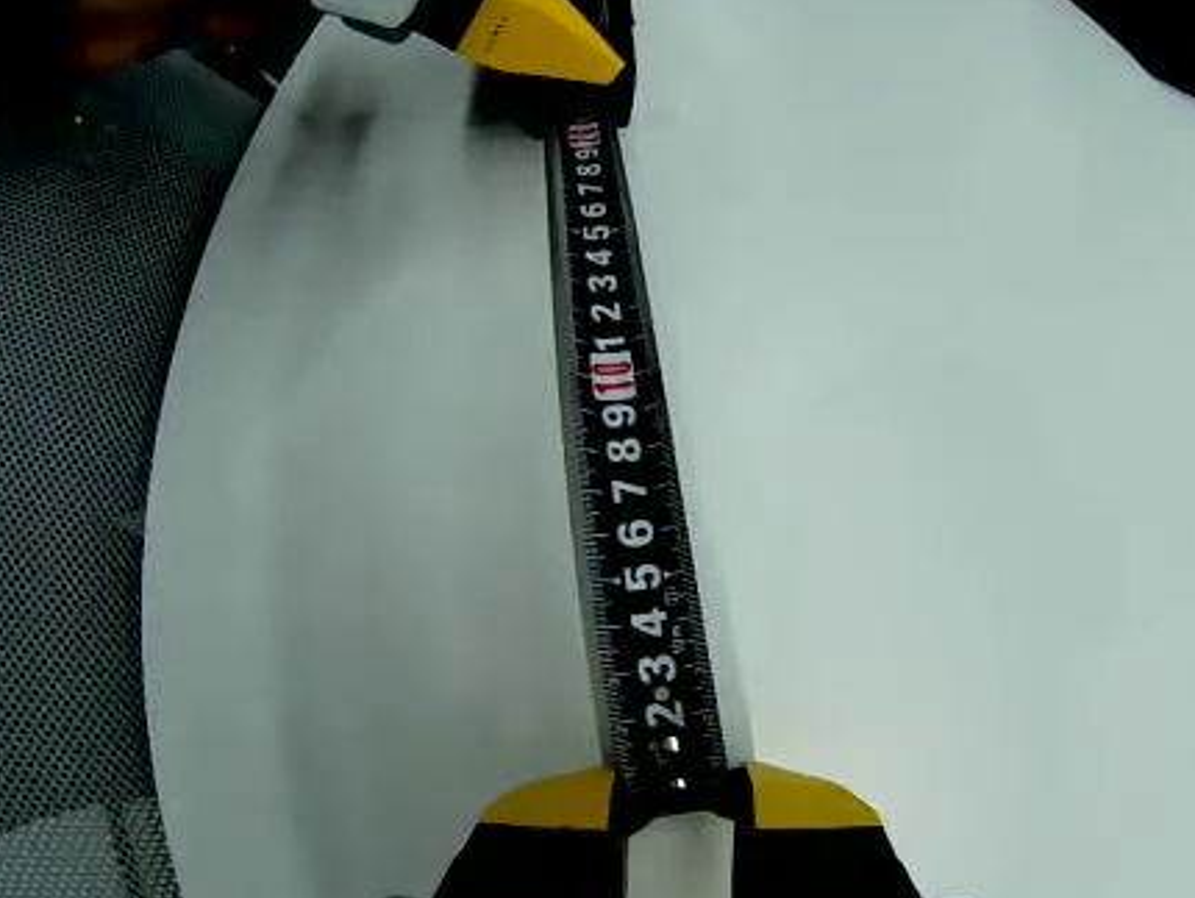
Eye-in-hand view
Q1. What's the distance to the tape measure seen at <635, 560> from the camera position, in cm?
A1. around 12 centimeters

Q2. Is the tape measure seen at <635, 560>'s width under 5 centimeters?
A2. yes

